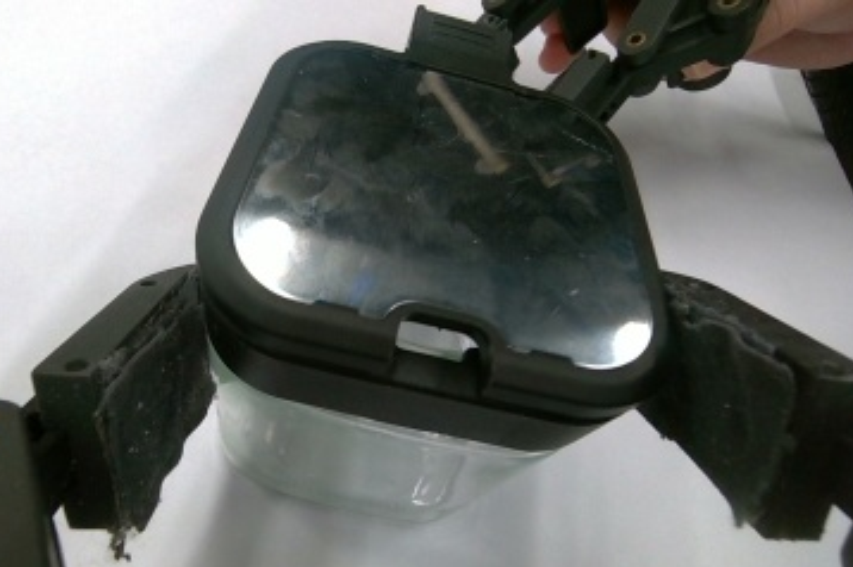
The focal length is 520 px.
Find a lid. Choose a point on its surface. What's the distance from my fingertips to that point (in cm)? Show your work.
Where the fingertips would meet: at (408, 295), depth ~ 11.2 cm
Lid: at (422, 201), depth ~ 8.5 cm
Forward = object depth - fingertip depth = 8.5 - 11.2 = -2.7 cm
Right of the fingertips ~ 0.0 cm
Down from the fingertips ~ -1.6 cm
Distance = sqrt(forward**2 + right**2 + down**2) = sqrt((-2.7)**2 + 0.0**2 + (-1.6)**2) = 3.1 cm
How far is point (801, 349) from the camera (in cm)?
6.5
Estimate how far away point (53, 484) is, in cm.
6.2
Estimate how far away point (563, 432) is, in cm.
7.7
